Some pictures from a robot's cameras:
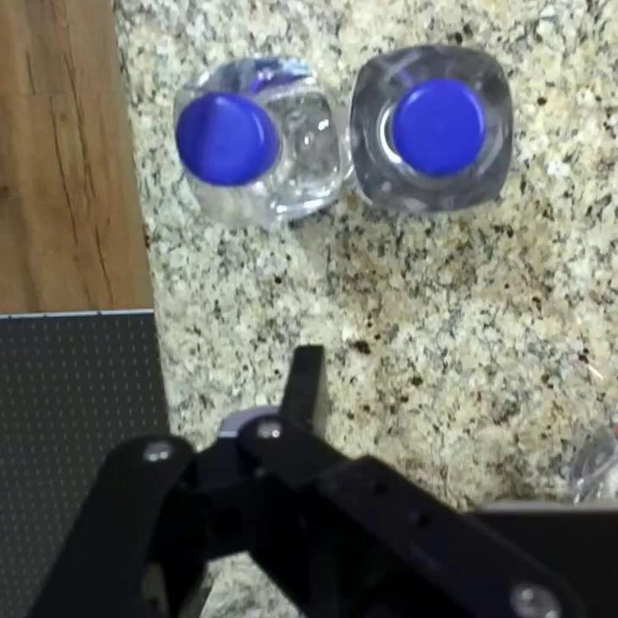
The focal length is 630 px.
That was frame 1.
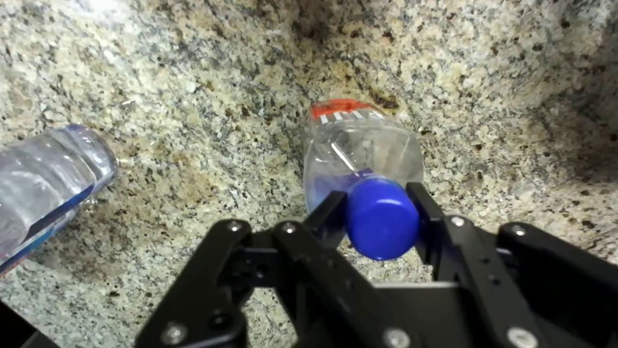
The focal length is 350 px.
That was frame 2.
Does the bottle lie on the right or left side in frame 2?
left
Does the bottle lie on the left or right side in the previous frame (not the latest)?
right
